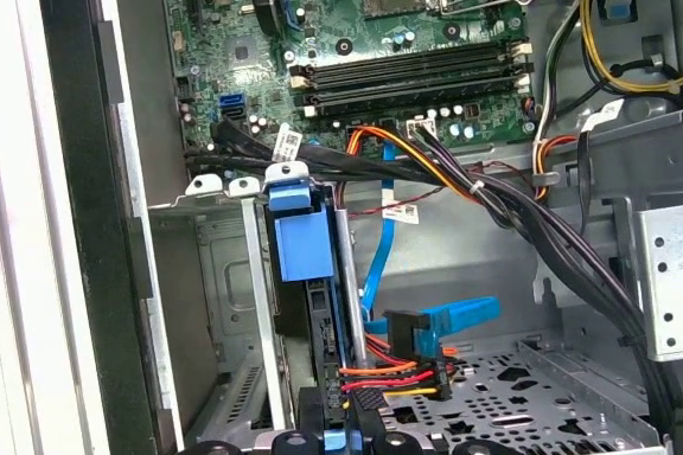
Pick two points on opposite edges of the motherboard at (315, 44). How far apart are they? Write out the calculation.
Real span ≈ 24.0 cm
Edges: (171, 44), (528, 44)
Apparent span = 528 − 171 = 357 px
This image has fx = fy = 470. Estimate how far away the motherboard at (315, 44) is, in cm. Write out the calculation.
Depth = focal length × real span / apparent span = 470 × 24.0 / 357 = 31.6 cm
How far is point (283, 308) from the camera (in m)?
0.20
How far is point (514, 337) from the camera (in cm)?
34.5
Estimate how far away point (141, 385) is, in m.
0.18
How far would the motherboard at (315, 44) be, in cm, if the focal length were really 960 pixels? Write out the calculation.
Depth = focal length × real span / apparent span = 960 × 24.0 / 357 = 64.5 cm
